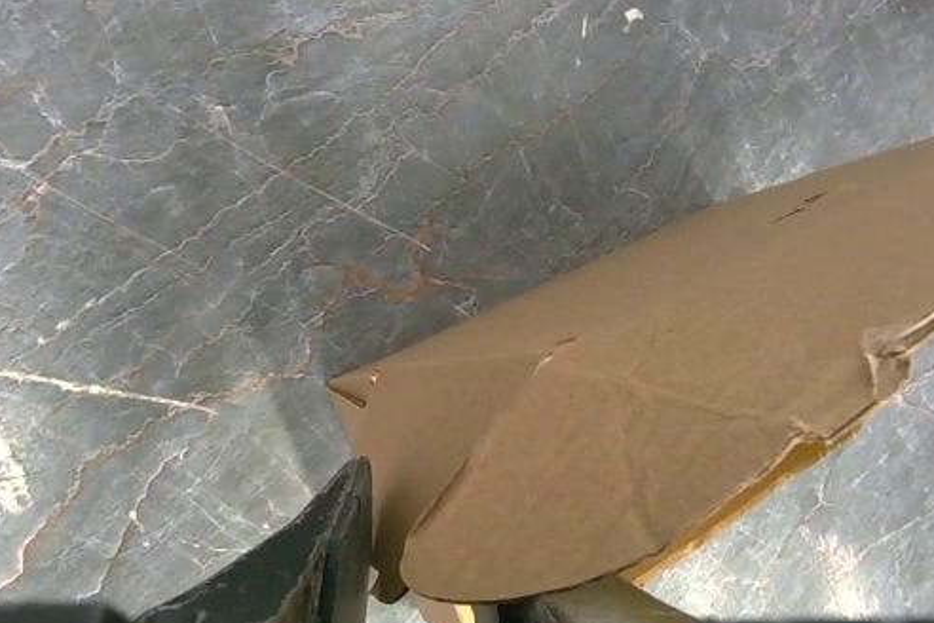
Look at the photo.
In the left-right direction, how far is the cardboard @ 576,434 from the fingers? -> Right 2.3 cm
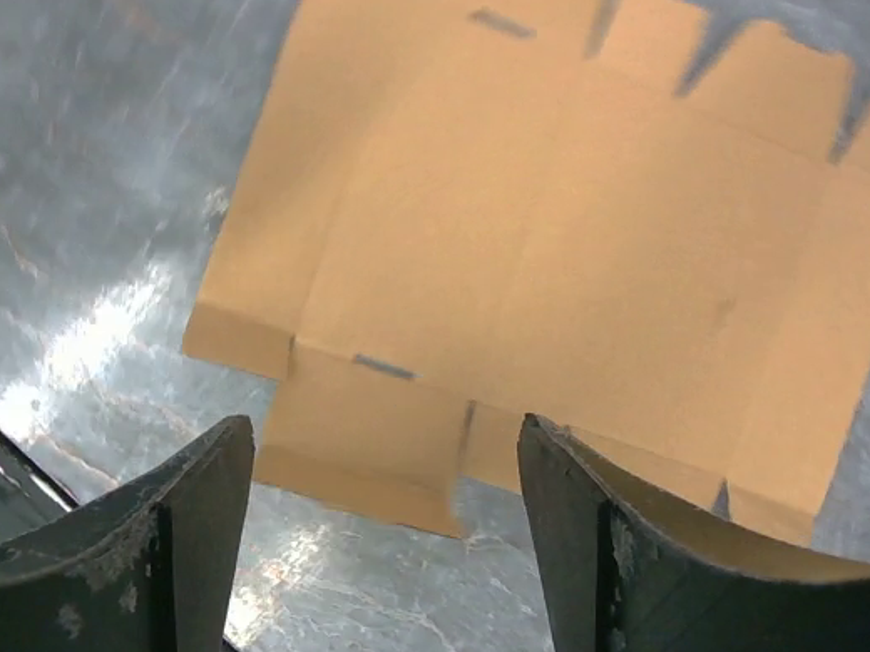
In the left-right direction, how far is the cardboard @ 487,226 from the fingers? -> Right 5.0 cm
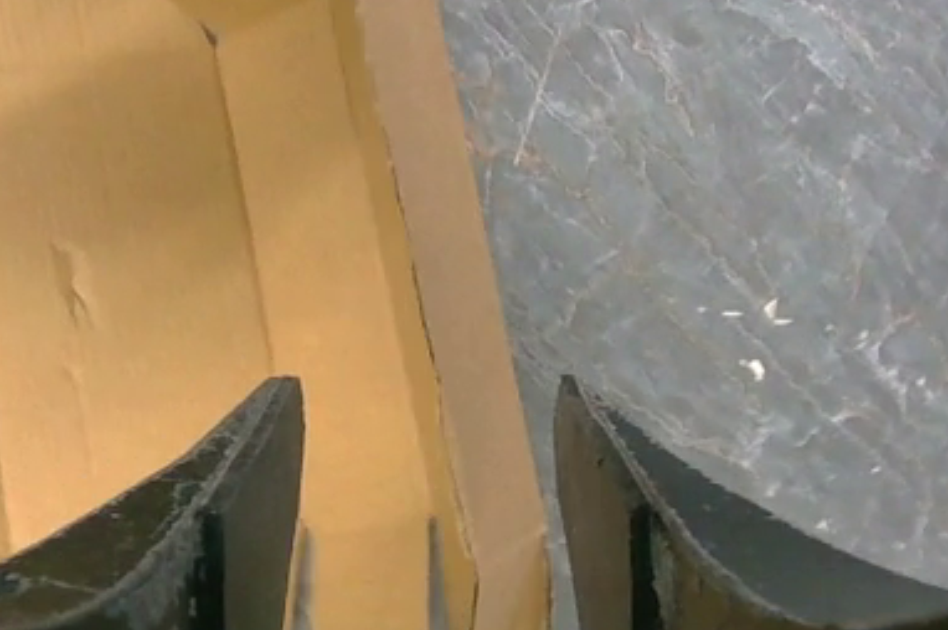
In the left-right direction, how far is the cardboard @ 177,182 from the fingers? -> Left 8.6 cm
